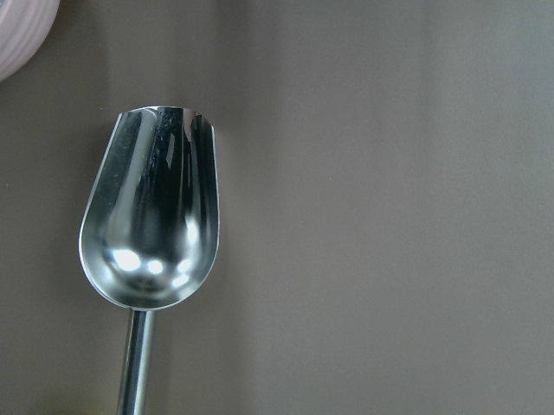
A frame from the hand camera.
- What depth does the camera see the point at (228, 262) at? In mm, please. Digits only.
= 327
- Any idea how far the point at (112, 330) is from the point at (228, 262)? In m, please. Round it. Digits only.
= 0.11
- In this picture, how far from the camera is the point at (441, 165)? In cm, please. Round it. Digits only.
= 32
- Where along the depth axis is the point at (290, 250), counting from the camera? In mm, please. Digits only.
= 325
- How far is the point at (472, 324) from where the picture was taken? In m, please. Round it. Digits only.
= 0.33
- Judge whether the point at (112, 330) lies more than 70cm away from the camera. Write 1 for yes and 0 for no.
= 0
